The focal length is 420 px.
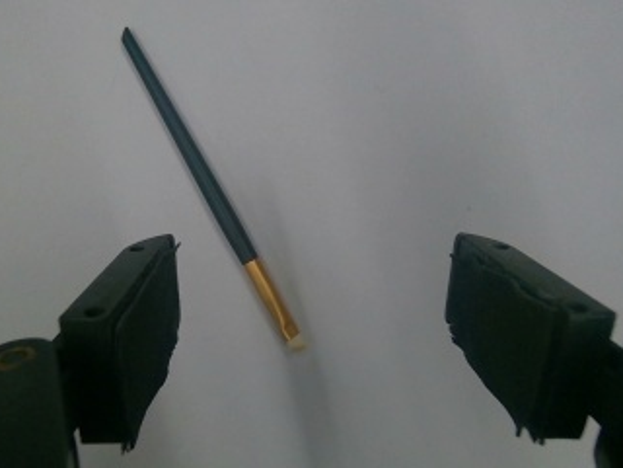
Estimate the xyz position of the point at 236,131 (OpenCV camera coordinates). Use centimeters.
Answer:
(-3.2, -4.3, 17.6)

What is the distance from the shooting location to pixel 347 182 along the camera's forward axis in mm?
181

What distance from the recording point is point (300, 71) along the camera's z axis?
7.09 inches

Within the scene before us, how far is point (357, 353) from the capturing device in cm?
17.8

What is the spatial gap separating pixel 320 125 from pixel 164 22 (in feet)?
0.259

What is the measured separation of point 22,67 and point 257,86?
0.321 ft

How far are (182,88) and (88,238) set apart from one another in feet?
0.240

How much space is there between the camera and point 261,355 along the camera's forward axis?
0.173 meters

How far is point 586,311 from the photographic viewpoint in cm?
6.6

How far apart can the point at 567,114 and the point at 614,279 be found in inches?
2.97

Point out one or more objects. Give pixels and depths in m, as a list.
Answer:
- brush (207, 180): 0.169 m

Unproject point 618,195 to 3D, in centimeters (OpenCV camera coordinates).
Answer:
(13.4, -1.7, 19.7)

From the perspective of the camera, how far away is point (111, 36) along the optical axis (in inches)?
6.71

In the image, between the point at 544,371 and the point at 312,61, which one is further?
the point at 312,61

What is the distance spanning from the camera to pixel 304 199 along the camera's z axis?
17.8 centimetres

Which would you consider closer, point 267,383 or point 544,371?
point 544,371

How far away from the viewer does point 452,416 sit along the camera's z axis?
18.3cm

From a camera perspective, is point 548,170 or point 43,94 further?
point 548,170
